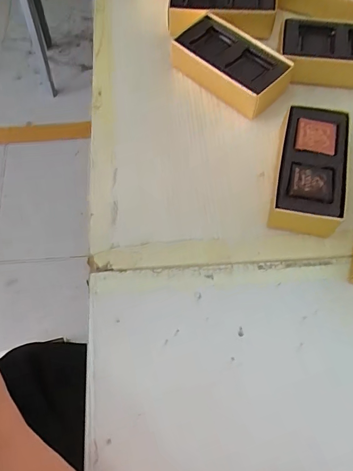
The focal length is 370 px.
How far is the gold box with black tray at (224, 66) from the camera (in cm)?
37.4
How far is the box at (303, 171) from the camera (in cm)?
32.8
